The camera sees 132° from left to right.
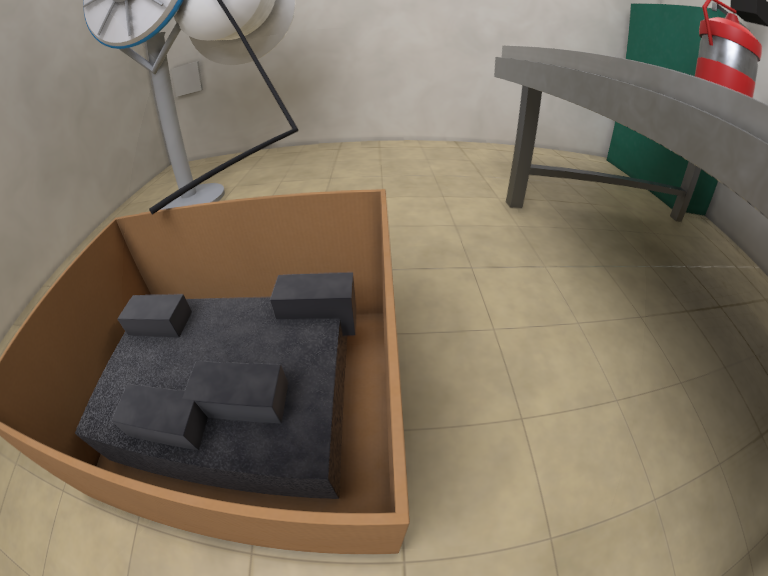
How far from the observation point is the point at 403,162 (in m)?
2.033

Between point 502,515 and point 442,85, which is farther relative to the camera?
point 442,85

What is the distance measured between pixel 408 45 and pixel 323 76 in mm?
667

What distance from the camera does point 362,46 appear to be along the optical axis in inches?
77.29

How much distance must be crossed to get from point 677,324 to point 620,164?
199.9cm

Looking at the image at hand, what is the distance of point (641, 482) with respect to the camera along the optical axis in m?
0.529

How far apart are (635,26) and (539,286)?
2.571 meters

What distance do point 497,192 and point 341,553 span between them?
1718 mm

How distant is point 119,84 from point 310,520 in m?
2.847

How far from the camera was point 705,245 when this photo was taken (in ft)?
4.425

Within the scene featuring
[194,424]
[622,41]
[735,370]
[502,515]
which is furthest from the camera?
[622,41]

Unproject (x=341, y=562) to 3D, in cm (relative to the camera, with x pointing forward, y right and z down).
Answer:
(47.8, -8.1, 52.1)

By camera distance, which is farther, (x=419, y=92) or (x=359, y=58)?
(x=419, y=92)

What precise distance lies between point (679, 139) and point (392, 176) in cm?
157.3

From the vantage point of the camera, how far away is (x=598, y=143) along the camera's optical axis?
7.877 ft

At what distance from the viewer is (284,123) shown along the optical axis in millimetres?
2322

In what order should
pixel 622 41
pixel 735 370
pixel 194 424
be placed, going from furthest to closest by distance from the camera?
pixel 622 41
pixel 735 370
pixel 194 424

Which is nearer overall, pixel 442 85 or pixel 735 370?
pixel 735 370

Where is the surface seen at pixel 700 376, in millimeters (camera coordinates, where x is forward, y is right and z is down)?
(720, 1048, 293)

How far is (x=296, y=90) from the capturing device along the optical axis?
2.156 metres

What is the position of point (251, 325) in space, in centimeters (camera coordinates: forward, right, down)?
(71.7, -30.3, 8.6)

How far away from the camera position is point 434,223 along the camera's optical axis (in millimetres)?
1412

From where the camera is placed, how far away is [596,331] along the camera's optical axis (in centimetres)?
90.9
